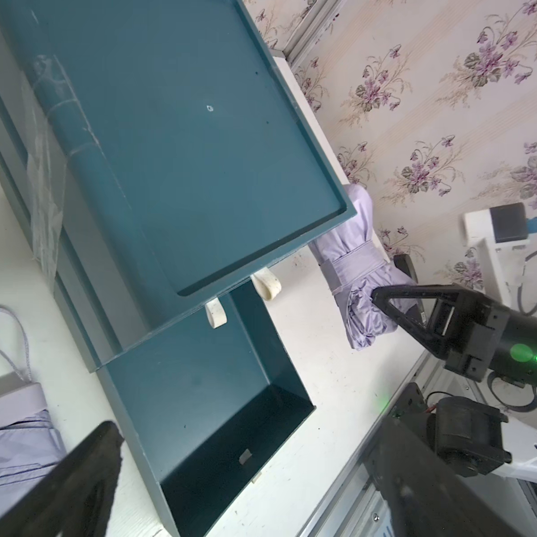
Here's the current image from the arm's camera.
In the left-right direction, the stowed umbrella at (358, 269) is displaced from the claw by eleven centimetres to the right.
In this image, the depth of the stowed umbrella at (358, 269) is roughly thirty-two centimetres.
